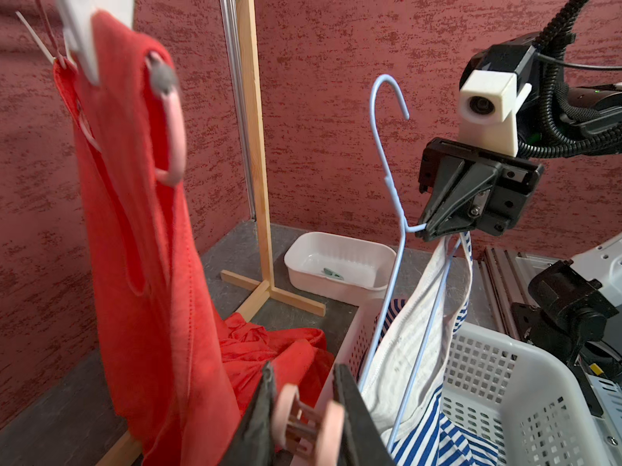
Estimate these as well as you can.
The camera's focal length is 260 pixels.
Q1. If you measured straight from pixel (490, 275) to pixel (280, 321) with a ruler, what would you get?
A1. Pixel (280, 321) lies at a distance from pixel (490, 275) of about 52.3 centimeters.

Q2. At what distance from the camera does pixel (280, 321) appear?
A2. The depth of pixel (280, 321) is 53.4 centimeters.

Q3. Pixel (96, 389): how much farther than pixel (25, 111)?
A3. Pixel (96, 389) is more remote from the camera than pixel (25, 111) by 6.6 centimeters.

Q4. I need to know: is pixel (299, 421) over 20 centimeters from the camera? (Y/N)
A4. N

Q5. Estimate the distance from the camera to pixel (490, 275).
A5. The range from the camera to pixel (490, 275) is 65.7 centimeters.

Q6. Distance, pixel (185, 212) to pixel (421, 105)?
A6. The vector from pixel (185, 212) to pixel (421, 105) has a length of 68.8 centimeters.

